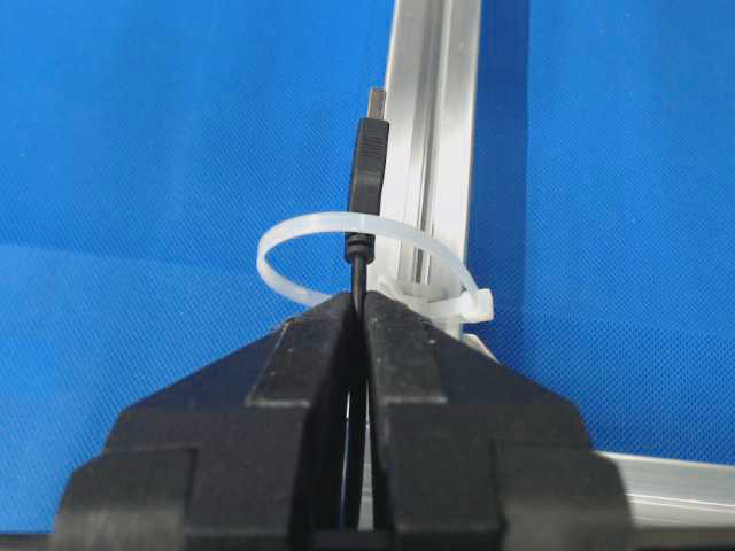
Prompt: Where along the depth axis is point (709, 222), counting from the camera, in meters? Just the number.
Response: 0.254

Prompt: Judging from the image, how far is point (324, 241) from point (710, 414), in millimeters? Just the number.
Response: 131

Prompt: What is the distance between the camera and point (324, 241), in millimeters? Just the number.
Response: 246

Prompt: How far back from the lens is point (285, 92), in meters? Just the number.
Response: 0.271

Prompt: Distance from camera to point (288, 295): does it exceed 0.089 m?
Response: yes

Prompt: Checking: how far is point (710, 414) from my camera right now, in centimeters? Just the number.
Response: 22.5

